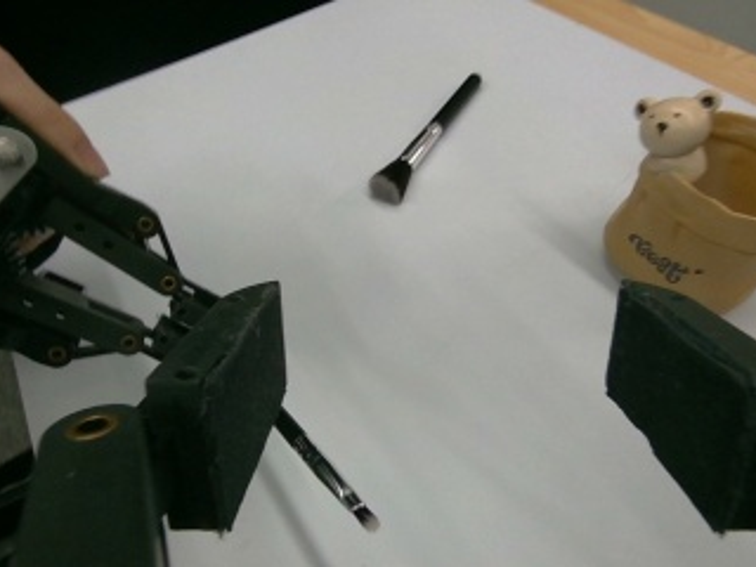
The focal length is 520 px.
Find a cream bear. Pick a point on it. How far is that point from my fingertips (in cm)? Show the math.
Where the fingertips would meet: pixel (443, 313), depth ≈ 11.2 cm
Cream bear: pixel (676, 119), depth ≈ 21.4 cm
Forward = object depth − fingertip depth = 21.4 − 11.2 = 10.2 cm
Right of the fingertips ≈ 10.6 cm
Down from the fingertips ≈ -7.5 cm
Distance = √(forward² + right² + down²) = √(10.2² + 10.6² + (-7.5)²) = 16.5 cm
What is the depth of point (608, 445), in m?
0.23
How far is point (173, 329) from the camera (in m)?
0.19
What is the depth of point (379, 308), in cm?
29.1
